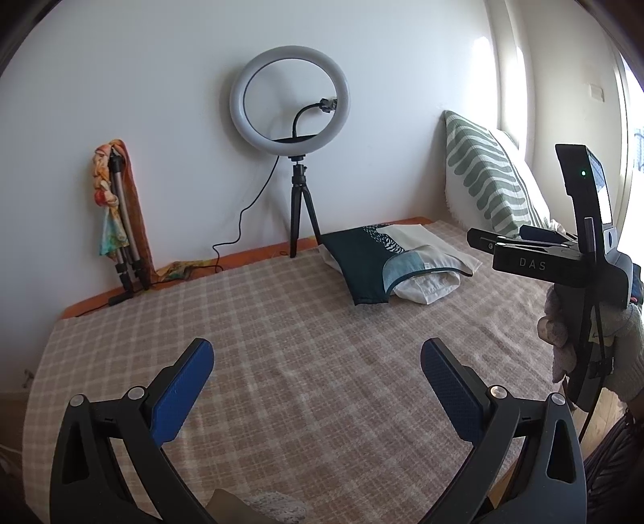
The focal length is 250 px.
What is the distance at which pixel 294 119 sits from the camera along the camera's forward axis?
447 millimetres

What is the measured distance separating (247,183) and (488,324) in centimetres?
56.7

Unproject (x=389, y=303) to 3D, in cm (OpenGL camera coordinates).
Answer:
(12.1, -6.1, -40.4)

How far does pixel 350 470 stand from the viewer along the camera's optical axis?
179 millimetres

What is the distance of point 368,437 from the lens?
0.21 m

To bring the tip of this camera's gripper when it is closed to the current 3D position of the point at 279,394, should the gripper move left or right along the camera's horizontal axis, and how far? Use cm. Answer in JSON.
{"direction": "left", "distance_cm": 4.4}

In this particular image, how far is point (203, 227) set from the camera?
0.53 metres

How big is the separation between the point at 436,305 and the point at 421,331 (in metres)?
0.08

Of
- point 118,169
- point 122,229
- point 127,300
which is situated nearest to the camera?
point 118,169

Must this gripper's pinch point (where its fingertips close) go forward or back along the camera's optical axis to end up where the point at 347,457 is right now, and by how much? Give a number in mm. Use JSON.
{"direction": "forward", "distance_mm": 62}

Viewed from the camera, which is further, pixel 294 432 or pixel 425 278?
pixel 425 278

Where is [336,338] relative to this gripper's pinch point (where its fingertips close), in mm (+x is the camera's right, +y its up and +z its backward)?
(27, -65, -210)

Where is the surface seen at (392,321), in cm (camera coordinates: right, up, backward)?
(11.7, -8.3, -36.6)

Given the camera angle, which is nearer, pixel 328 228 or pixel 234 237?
pixel 234 237

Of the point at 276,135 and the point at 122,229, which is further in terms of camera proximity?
the point at 276,135

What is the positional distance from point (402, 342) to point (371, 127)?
1.864 ft

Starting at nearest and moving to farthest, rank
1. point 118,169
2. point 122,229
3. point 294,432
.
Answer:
1. point 294,432
2. point 118,169
3. point 122,229

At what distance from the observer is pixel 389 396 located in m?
0.25

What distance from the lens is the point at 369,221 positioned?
0.76m

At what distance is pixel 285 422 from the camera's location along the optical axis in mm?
231

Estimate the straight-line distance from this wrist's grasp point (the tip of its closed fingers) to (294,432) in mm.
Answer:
167

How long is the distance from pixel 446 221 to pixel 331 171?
1.670ft

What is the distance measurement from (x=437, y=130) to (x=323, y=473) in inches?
38.21

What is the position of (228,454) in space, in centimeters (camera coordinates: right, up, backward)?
(-9.3, -19.4, -19.1)

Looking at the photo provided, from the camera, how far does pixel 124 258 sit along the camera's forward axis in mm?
417

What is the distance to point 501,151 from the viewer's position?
743 mm

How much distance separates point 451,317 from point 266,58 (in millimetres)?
602
